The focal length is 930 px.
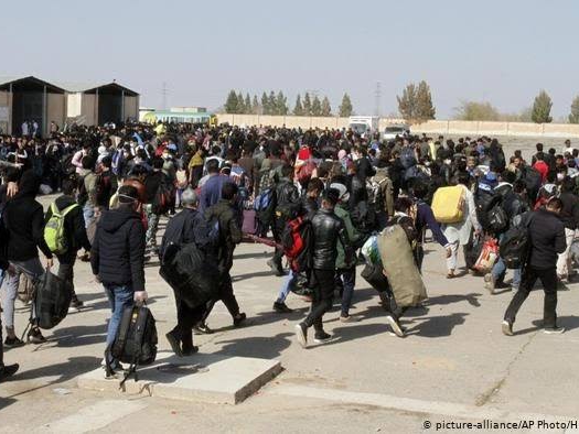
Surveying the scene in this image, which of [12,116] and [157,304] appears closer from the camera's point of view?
[157,304]

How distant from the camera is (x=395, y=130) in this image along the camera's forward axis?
57.4 meters

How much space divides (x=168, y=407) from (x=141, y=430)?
0.60 meters

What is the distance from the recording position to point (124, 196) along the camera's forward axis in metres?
7.79

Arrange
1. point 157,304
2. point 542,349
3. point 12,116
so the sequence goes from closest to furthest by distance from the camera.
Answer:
point 542,349
point 157,304
point 12,116

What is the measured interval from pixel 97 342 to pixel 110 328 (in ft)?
6.22

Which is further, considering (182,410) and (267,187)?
(267,187)

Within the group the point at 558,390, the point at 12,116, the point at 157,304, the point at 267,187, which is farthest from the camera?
the point at 12,116

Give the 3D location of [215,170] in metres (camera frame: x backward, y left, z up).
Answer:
(-12.87, 1.02, 0.65)

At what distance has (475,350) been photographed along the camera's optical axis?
9404 mm

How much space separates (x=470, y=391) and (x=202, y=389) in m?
2.28

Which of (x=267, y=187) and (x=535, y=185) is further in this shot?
(x=535, y=185)

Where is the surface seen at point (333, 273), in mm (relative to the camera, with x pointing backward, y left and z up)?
(-9362, -440, -568)

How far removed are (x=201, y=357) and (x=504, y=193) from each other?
258 inches

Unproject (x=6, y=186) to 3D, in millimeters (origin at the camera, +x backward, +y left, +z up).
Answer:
(-12850, 3943, 422)

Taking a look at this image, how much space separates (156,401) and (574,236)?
7.82 metres

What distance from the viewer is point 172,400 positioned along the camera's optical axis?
7.54m

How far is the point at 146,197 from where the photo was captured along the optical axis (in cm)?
1390

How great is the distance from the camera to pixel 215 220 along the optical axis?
9.34 metres

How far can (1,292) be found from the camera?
30.1ft

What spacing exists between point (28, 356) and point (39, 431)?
7.58 feet

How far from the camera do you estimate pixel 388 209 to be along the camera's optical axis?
14.4 m

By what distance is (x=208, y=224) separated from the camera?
923 centimetres
